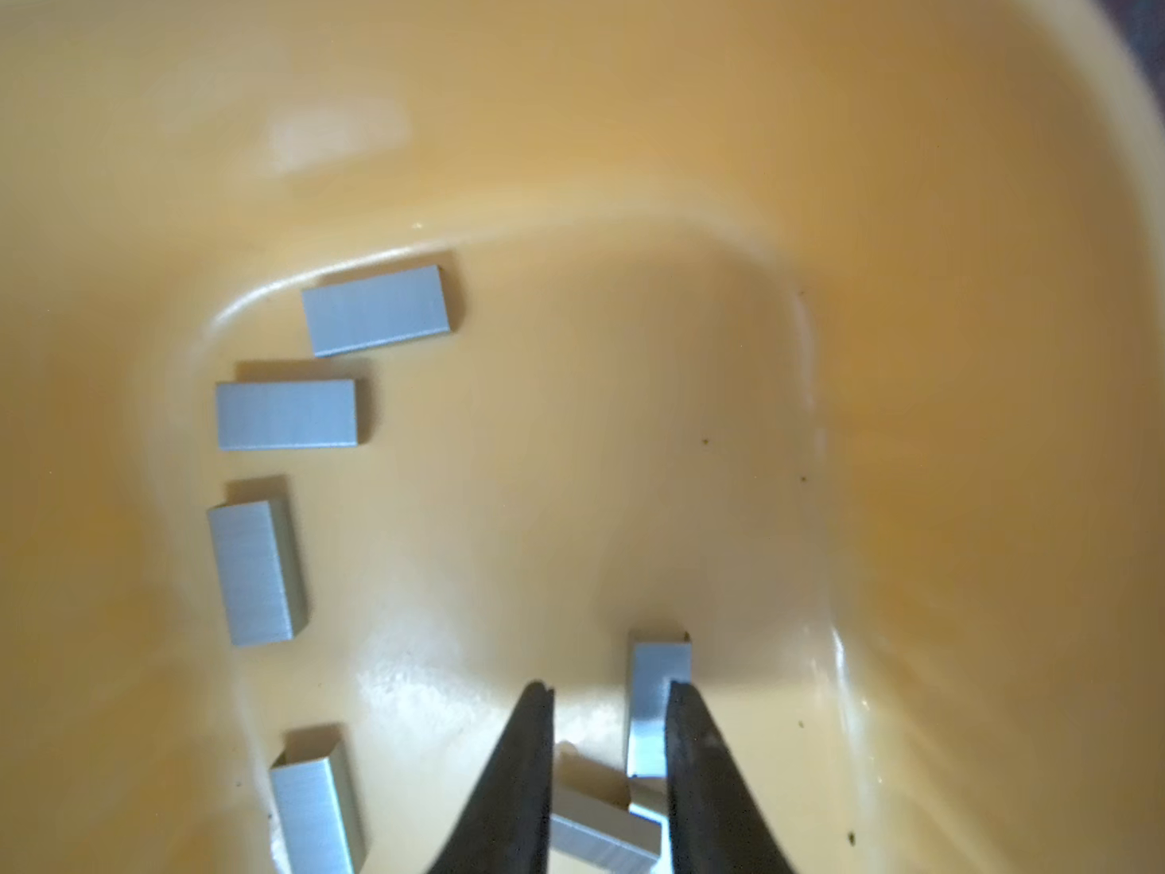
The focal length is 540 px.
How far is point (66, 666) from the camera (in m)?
0.09
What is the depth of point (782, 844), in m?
0.12
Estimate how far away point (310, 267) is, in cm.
10.8
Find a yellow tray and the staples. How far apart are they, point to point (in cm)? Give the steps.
Yellow tray: at (1099, 350), depth ≈ 6.0 cm
Staples: at (256, 573), depth ≈ 10.7 cm
Difference across the image ≈ 13.1 cm
Depth difference = 10.7 − 6.0 = 4.7 cm
Straight-line distance = √(difference across the image² + depth difference²) = √(13.1² + 4.7²) = 13.9 cm
